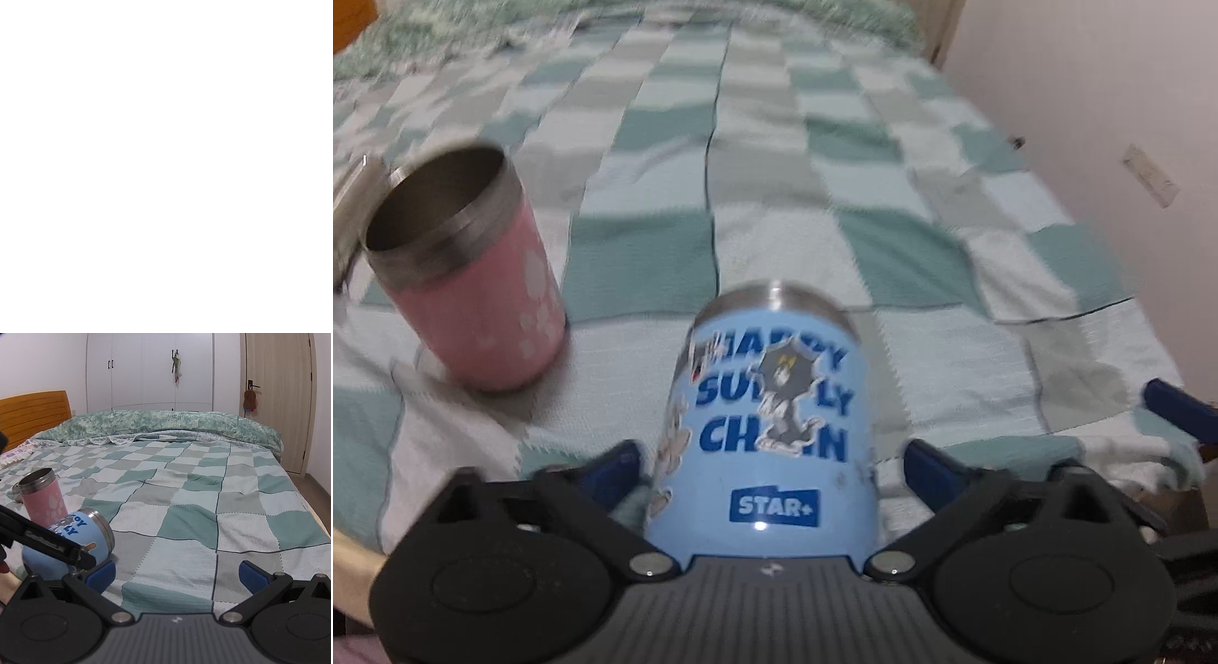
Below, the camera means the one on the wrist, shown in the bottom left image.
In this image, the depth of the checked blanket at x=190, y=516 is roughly 34 cm.
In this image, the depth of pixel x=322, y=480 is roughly 150 cm.
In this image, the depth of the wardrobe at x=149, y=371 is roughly 192 cm.
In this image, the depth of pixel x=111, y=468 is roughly 63 cm.
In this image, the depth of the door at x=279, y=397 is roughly 163 cm.
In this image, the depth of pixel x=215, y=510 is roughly 35 cm.
